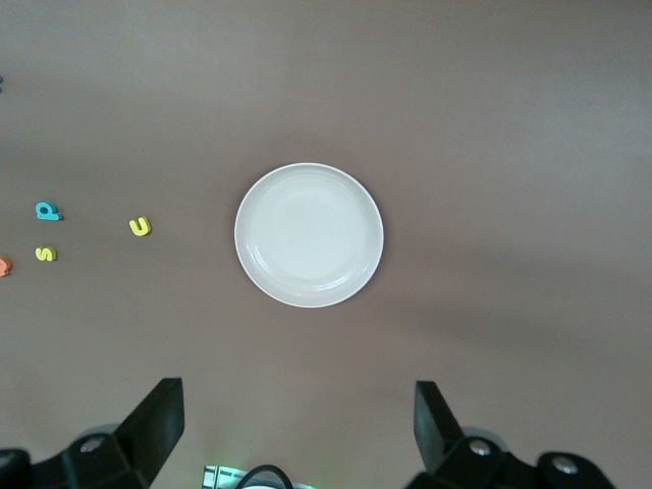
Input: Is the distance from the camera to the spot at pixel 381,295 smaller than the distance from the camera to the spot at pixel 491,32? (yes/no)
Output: No.
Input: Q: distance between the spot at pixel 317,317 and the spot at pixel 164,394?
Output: Estimated: 45.7 centimetres.
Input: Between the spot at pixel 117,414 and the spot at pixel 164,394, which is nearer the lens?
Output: Looks like the spot at pixel 164,394.
